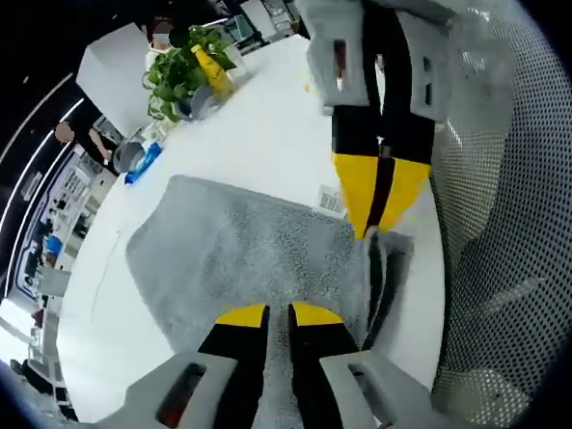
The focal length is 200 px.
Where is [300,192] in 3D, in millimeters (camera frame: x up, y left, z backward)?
(22, -14, -202)

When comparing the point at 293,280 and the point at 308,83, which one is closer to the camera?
the point at 293,280

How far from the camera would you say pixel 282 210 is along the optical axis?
19.3 cm

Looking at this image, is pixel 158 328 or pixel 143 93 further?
pixel 143 93

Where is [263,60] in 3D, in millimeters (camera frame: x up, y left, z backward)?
(741, 107, -773)

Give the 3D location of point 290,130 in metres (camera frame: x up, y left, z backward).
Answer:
(0.120, -0.007, -0.275)

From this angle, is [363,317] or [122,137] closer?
[363,317]

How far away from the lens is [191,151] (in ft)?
1.32

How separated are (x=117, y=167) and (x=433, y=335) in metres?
0.86

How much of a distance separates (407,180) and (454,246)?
0.08 m

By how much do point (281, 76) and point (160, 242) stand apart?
49.0cm

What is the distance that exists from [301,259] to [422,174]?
108 mm

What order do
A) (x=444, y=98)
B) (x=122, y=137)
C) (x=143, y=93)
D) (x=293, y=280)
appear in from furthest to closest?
(x=122, y=137), (x=143, y=93), (x=293, y=280), (x=444, y=98)

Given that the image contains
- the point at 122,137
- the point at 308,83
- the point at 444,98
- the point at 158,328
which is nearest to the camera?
the point at 444,98

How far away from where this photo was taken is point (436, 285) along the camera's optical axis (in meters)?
0.11

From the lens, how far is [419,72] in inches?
2.53

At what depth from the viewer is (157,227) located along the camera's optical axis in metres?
0.28

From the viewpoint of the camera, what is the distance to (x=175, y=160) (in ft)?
1.41

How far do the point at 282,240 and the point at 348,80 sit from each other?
134mm

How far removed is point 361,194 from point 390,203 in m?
0.02

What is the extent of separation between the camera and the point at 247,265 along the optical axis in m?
0.17

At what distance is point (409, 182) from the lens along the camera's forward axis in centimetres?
9.1

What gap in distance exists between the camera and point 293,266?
6.20 inches
